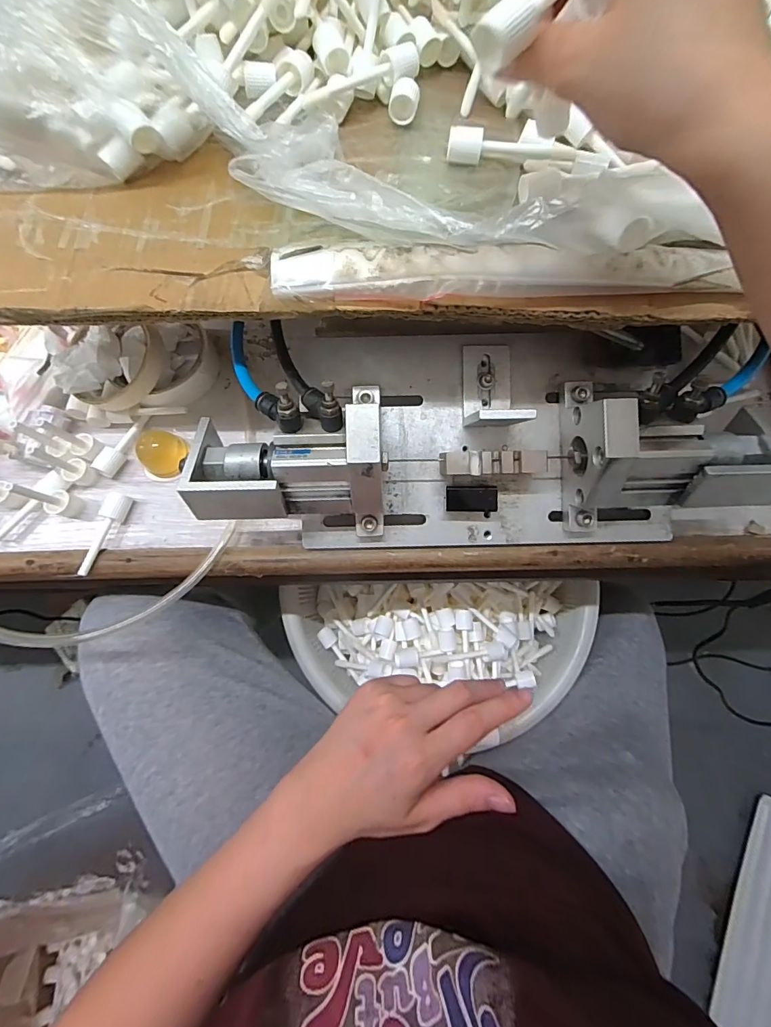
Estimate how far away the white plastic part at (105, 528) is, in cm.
33.6
